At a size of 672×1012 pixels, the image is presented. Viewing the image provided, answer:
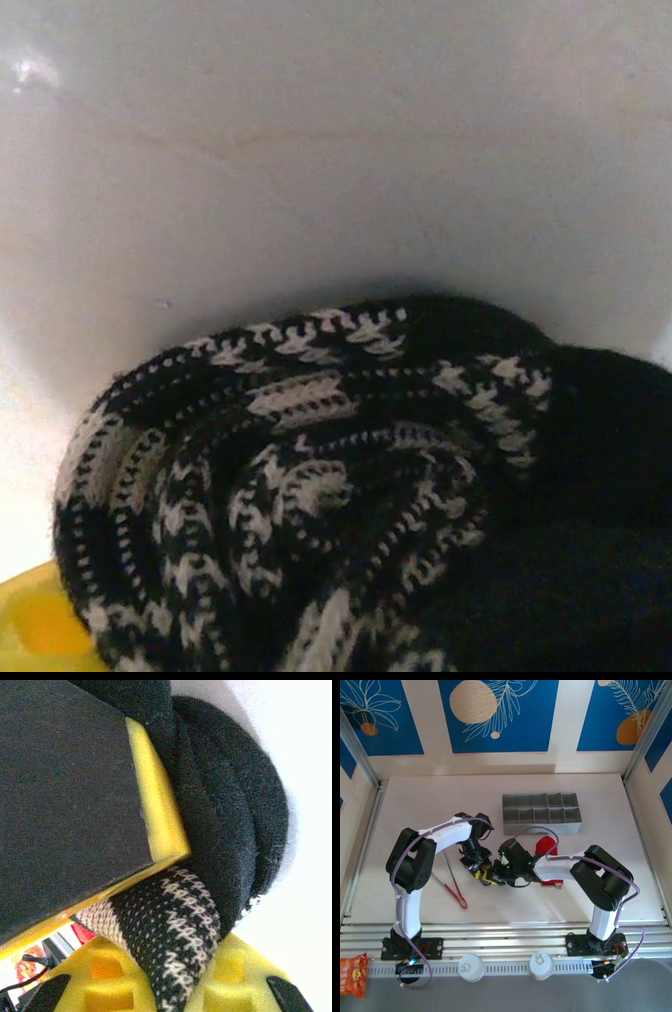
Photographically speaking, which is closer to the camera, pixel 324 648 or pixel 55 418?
pixel 324 648

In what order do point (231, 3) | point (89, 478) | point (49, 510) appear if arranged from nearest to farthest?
point (231, 3), point (89, 478), point (49, 510)

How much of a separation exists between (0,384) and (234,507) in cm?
3.5

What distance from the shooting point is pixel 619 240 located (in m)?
0.063

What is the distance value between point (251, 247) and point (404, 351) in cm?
2.0

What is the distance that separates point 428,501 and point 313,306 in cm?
2.4

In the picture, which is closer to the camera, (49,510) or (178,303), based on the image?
(178,303)

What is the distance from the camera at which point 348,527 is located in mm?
65

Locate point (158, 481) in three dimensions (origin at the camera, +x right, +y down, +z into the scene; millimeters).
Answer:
(-20, 16, 68)

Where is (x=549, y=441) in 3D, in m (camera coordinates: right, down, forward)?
(0.023, 0.011, 0.068)

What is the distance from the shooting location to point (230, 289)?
0.213ft

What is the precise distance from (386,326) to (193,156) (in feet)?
0.082

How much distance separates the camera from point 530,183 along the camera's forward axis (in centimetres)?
5.7

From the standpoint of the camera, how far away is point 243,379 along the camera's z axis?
0.068 meters

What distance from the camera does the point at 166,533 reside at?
0.063 m

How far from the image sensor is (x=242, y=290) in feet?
0.214

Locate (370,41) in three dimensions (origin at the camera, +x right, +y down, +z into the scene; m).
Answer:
(0.003, -0.022, 0.047)

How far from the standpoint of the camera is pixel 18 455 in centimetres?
8.7

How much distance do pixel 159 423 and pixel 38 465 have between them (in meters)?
0.034

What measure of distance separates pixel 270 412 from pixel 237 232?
21 mm

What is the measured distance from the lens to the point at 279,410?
69 mm

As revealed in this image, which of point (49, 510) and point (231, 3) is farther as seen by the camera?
point (49, 510)

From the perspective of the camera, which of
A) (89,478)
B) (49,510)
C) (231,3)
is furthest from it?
(49,510)
